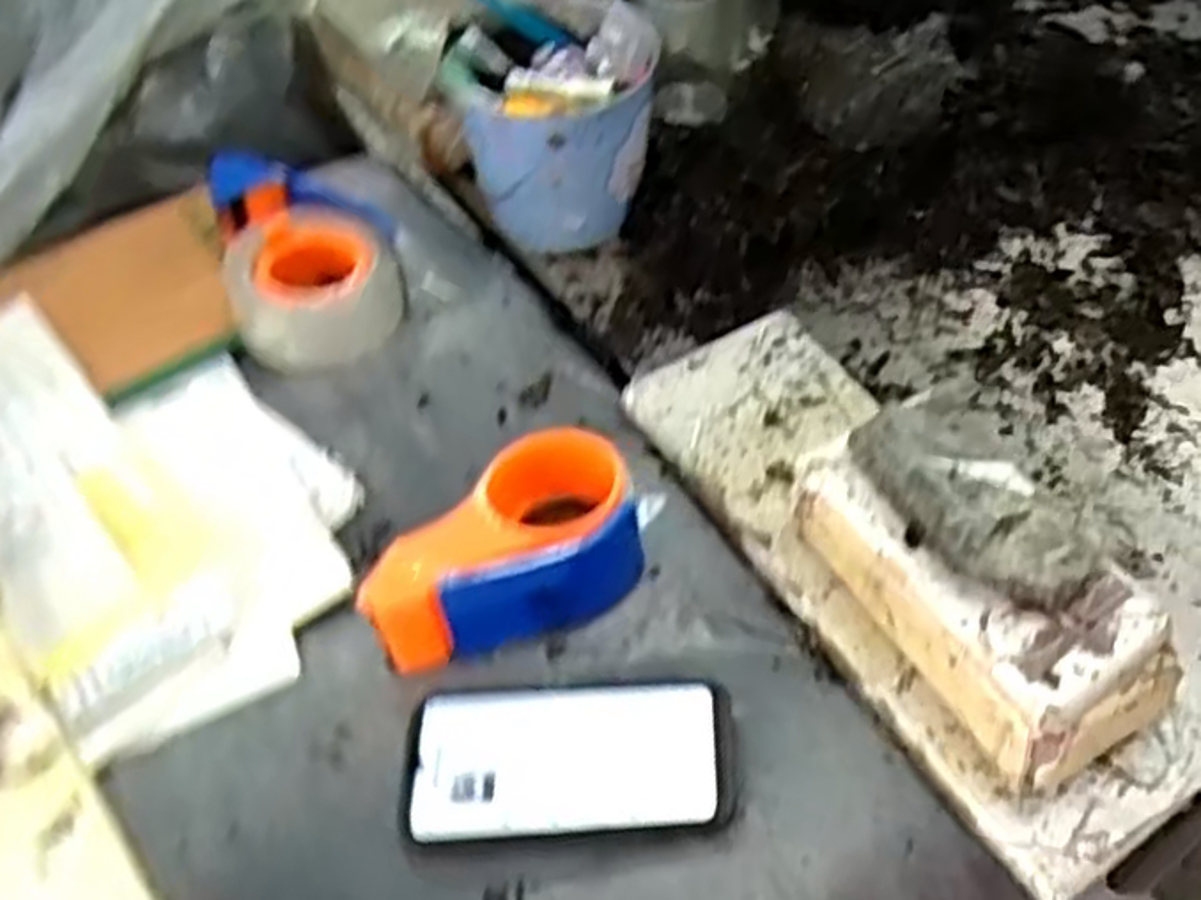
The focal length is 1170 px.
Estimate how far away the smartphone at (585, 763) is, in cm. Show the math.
Opposite edges: (409, 771), (724, 752)
True span parallel to the image plane ≈ 16.4 cm
Apparent span = √((724 - 409)² + (771 - 752)²) = 316 px
Distance = focal length · true span / apparent span = 1170 · 16.4 / 316 = 60.7 cm
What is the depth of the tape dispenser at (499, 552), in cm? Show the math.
Opposite edges: (376, 637), (631, 480)
True span parallel to the image plane ≈ 16.8 cm
Apparent span = √((631 - 376)² + (637 - 480)²) = 299 px
Distance = focal length · true span / apparent span = 1170 · 16.8 / 299 = 65.7 cm
